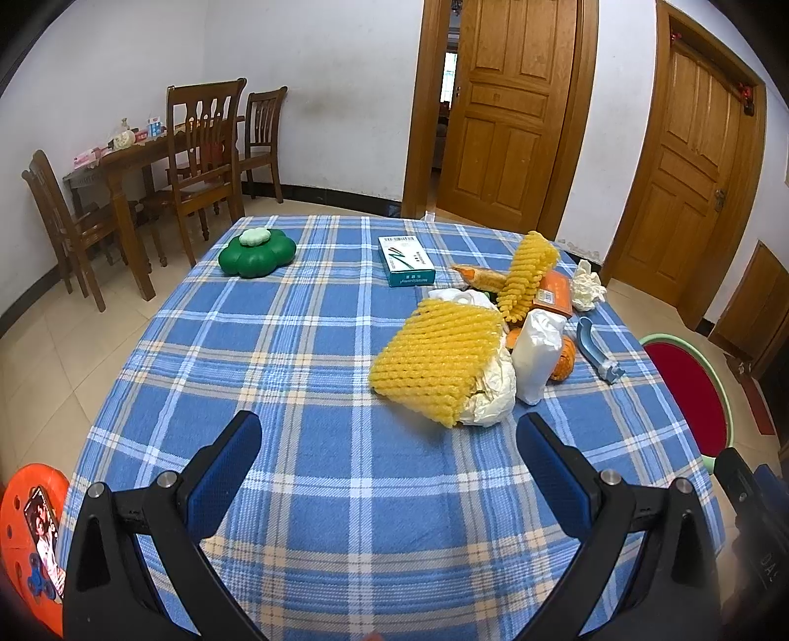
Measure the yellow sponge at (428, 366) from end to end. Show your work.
Physical size ≈ 7.7 cm
Opposite edges: (407, 406), (464, 304)
Apparent size = √((464 − 407)² + (406 − 304)²) = 117 px
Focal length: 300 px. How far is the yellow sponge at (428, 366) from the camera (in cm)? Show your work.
Depth = focal length × physical size ÷ apparent size = 300 × 7.7 ÷ 117 = 19.7 cm
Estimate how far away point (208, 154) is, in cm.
101.4
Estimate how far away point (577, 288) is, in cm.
30.2
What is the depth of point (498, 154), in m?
1.685
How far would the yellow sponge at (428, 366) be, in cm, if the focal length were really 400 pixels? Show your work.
Depth = focal length × physical size ÷ apparent size = 400 × 7.7 ÷ 117 = 26.3 cm
